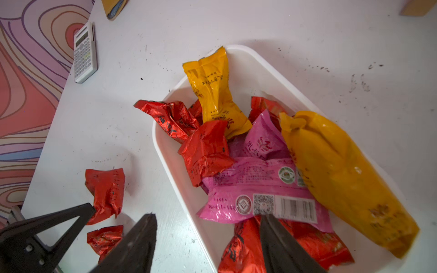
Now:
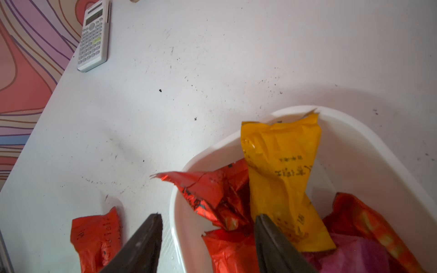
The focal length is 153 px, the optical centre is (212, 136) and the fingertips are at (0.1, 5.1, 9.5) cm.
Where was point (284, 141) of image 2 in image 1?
[207, 68]
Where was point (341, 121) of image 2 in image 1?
[240, 50]
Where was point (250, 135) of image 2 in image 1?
[189, 70]
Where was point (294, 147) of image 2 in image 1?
[213, 69]
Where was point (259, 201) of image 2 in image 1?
[205, 114]
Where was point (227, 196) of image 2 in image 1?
[188, 120]
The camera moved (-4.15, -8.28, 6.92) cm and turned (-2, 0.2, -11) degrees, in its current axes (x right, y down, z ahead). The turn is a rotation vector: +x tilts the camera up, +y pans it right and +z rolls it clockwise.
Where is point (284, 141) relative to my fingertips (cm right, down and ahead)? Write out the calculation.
In image 1: (207, 68)
Lens distortion: small, but non-square pixels can throw off triangulation
Depth ≈ 10.4 cm
Right of the camera = (x - centre x) × depth / focal length = (284 - 212) × 10.4 / 153 = 4.9 cm
Down from the camera = (y - centre y) × depth / focal length = (141 - 136) × 10.4 / 153 = 0.3 cm
From the fingertips = (right, down, depth) - fingertips = (4.9, 0.3, 10.4) - (0.1, 5.1, 9.5) = (4.8, -4.8, 0.9) cm
If I closed now, would that point be between the fingertips? no
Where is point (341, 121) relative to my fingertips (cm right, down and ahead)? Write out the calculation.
In image 1: (240, 50)
Lens distortion: small
Corrected for the turn = (240, 50) rotated by (2, -0.2, 11) degrees = (257, 50)
Shift in x = 257 - 341 = -84 px
Pixels from centre = 257 - 212 = 45 px
Depth = (focal length × move right - pixels from centre × move ahead) / shift = (153 × (-4.15) - 45 × 6.92) / (-84) = (-634.95 - 311.4) / (-84) = -946.35 / (-84) = 11.3 cm
Right of the camera = (x - centre x) × depth / focal length = (341 - 212) × 11.3 / 153 = 9.5 cm
Down from the camera = (y - centre y) × depth / focal length = (121 - 136) × 11.3 / 153 = -1.1 cm
From the fingertips = (right, down, depth) - fingertips = (9.5, -1.1, 11.3) - (0.1, 5.1, 9.5) = (9.4, -6.2, 1.8) cm
If I closed now, would that point be between the fingertips? no
